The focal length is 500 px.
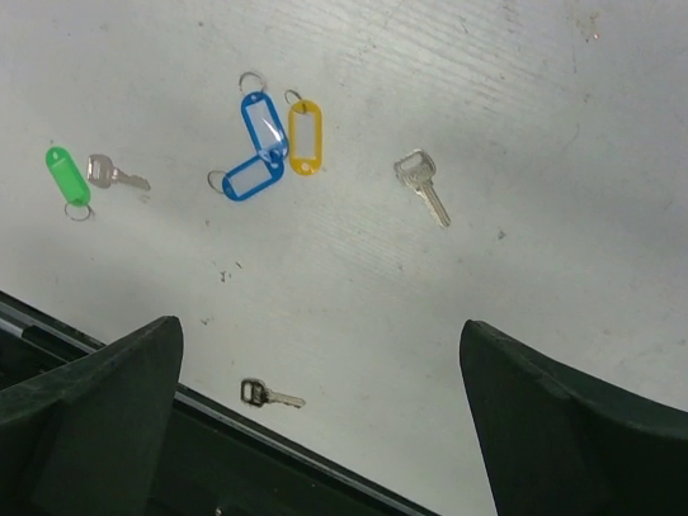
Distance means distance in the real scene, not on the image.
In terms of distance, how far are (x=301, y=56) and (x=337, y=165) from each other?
2.85 inches

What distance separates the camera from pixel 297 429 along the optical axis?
1.306 feet

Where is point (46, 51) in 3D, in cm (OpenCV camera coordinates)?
(-21.5, -15.0, 35.4)

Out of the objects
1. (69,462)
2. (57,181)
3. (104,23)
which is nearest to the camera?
(69,462)

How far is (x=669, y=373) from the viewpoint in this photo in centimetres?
32.5

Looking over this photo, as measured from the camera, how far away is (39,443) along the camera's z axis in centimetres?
7.3

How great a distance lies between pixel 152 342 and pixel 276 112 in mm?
241

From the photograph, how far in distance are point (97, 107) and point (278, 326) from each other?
20.8 centimetres

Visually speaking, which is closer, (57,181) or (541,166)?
(541,166)

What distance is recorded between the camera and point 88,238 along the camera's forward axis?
15.37 inches

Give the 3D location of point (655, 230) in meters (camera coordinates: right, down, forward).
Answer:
(0.188, -0.017, 0.304)

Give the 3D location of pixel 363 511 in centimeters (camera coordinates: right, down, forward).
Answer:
(1.6, 20.8, 40.4)

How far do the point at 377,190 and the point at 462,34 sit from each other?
10.6 centimetres

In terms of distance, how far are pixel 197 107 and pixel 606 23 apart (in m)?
0.255

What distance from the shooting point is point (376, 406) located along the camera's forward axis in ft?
1.239

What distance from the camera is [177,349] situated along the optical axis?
0.468 feet

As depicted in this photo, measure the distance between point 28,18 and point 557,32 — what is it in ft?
1.165

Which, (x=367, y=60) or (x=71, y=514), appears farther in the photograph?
(x=367, y=60)

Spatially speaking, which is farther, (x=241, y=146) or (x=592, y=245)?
(x=241, y=146)

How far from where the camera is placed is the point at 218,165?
35.0cm

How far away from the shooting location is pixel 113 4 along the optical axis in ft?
1.096

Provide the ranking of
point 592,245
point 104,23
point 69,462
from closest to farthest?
1. point 69,462
2. point 592,245
3. point 104,23

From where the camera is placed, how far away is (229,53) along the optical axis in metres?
0.327
